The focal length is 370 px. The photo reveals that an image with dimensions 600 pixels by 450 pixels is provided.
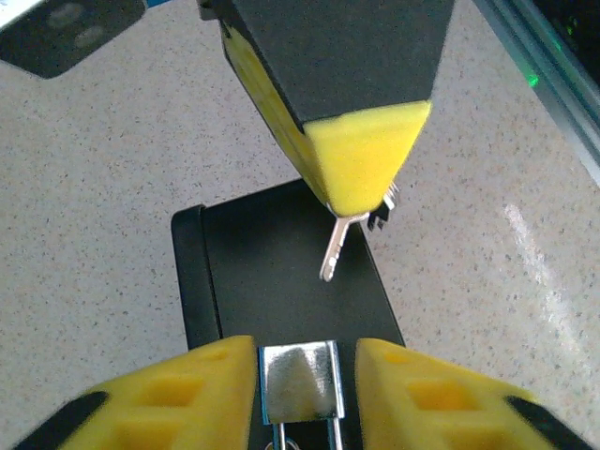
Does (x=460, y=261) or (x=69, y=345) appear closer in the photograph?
(x=460, y=261)

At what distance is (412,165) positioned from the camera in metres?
0.36

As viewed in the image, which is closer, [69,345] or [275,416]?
[275,416]

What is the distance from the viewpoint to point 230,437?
73 mm

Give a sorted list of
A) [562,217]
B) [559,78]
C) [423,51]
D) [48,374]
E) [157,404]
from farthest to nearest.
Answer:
[559,78] > [48,374] > [562,217] > [423,51] > [157,404]

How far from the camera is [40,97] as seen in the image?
0.49 meters

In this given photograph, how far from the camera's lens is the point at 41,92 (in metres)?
0.49

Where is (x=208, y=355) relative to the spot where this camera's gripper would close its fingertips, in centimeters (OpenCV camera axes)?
(-2.1, -0.5, -1.3)

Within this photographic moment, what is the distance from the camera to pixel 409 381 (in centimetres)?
6.9

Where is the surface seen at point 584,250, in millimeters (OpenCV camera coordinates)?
(239, 22, 302)

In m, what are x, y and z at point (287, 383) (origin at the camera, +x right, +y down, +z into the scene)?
(-0.004, 0.045, 0.102)

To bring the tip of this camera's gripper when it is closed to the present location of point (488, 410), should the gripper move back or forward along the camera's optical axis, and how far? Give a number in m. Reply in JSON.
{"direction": "back", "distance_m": 0.033}

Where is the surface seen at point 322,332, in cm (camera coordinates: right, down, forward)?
(0.9, 4.4, 14.8)

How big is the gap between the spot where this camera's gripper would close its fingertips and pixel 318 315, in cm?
5.8

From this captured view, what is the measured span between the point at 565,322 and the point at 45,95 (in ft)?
2.11

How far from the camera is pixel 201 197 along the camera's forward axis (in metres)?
0.39

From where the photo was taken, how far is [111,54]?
1.631 ft

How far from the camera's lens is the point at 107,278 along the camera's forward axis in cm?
37.2

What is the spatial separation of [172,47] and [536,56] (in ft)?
1.44

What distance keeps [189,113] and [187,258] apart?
313 mm

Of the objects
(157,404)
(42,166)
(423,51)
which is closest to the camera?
(157,404)

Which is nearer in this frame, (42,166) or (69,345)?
(69,345)

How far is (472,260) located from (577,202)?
0.11 meters

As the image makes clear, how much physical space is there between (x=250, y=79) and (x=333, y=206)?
0.05 metres

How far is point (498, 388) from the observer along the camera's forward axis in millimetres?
66

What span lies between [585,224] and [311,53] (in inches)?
13.14

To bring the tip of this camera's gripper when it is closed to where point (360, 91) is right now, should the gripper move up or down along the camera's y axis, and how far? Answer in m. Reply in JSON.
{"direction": "up", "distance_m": 0.067}
